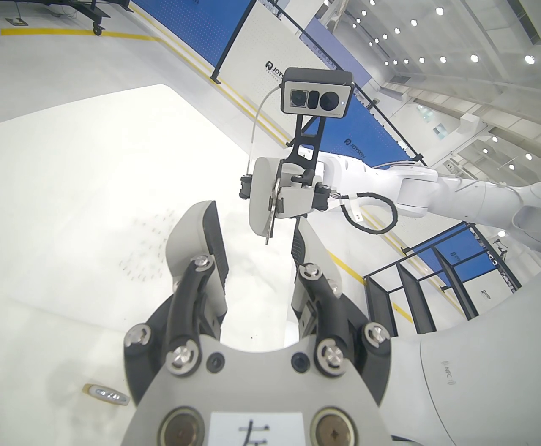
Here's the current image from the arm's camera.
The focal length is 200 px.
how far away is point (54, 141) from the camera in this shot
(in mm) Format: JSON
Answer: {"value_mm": 305}
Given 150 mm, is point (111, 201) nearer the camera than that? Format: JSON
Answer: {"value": false}
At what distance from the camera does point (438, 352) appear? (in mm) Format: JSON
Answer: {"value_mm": 353}
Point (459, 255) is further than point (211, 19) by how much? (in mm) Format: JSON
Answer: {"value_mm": 1569}
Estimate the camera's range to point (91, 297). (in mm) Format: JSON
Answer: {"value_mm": 238}
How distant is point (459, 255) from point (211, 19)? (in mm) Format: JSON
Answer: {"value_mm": 5859}
